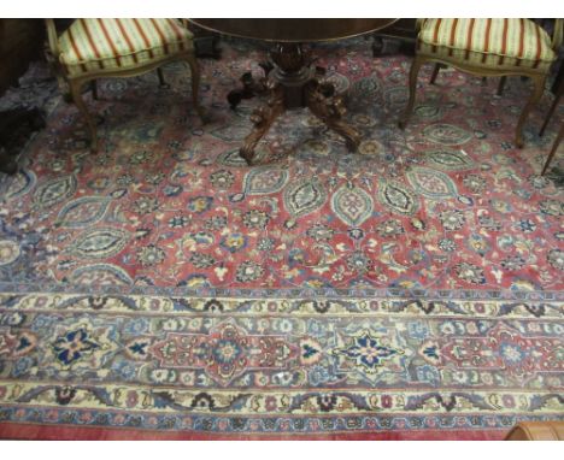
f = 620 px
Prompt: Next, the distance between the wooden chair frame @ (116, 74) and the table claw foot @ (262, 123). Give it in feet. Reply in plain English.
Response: The distance from the wooden chair frame @ (116, 74) to the table claw foot @ (262, 123) is 1.8 feet.

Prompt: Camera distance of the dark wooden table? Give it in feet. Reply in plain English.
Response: The scene depth at the dark wooden table is 7.7 feet.

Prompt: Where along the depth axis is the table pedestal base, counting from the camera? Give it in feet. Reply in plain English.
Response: The scene depth at the table pedestal base is 7.9 feet.

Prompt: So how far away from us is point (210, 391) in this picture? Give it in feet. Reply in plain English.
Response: Judging by eye, point (210, 391) is 5.7 feet from the camera.

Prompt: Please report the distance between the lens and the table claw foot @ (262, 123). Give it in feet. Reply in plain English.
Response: The table claw foot @ (262, 123) sits 7.7 feet from the camera.

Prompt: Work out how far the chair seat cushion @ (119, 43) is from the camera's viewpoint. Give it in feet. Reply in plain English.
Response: From the lens, the chair seat cushion @ (119, 43) is about 7.3 feet away.

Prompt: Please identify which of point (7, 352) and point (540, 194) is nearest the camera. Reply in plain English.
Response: Of point (7, 352) and point (540, 194), the lower depth value goes to point (7, 352).

